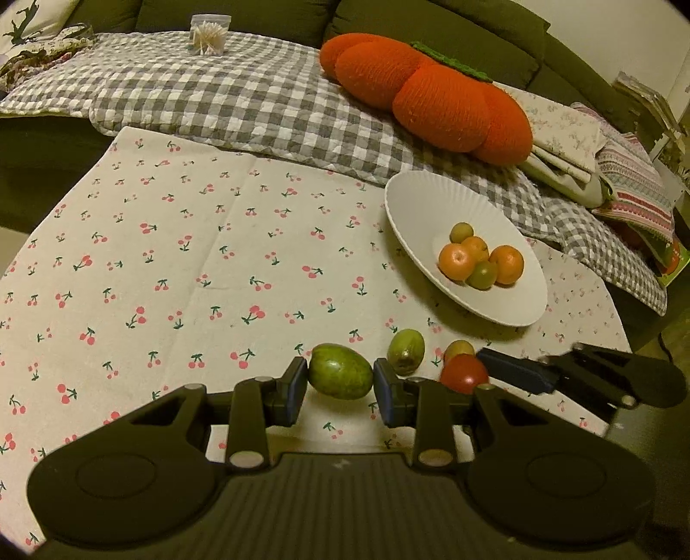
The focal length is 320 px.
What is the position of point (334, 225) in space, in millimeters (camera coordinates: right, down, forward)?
(-7, -64, 313)

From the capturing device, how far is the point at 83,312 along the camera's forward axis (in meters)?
0.18

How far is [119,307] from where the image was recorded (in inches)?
7.65

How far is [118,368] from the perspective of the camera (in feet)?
0.56

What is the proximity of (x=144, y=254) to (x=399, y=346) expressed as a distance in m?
0.21

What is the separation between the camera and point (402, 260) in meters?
0.31

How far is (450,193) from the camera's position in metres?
0.37

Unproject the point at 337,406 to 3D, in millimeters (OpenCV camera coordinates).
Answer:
(-2, 79, 208)

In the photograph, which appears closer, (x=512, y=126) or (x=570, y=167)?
(x=512, y=126)

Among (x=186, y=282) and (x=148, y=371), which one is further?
(x=186, y=282)

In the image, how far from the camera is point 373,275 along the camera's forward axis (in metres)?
0.28

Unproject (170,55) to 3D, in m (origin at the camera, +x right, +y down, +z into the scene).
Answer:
(-0.283, -0.390, 0.371)

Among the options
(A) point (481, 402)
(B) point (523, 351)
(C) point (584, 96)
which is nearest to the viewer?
(A) point (481, 402)

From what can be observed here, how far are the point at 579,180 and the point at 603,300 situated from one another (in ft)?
0.90

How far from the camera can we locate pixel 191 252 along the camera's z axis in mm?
244

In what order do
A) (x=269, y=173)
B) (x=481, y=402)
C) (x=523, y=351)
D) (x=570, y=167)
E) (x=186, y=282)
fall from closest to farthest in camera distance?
1. (x=481, y=402)
2. (x=186, y=282)
3. (x=523, y=351)
4. (x=269, y=173)
5. (x=570, y=167)

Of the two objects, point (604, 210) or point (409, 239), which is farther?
point (604, 210)

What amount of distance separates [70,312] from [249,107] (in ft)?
0.98

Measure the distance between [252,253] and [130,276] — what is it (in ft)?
0.35

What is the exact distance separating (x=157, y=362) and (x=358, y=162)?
0.31 m

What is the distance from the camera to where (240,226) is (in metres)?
0.28

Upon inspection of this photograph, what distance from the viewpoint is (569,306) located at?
38.0 cm

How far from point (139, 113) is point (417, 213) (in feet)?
1.21
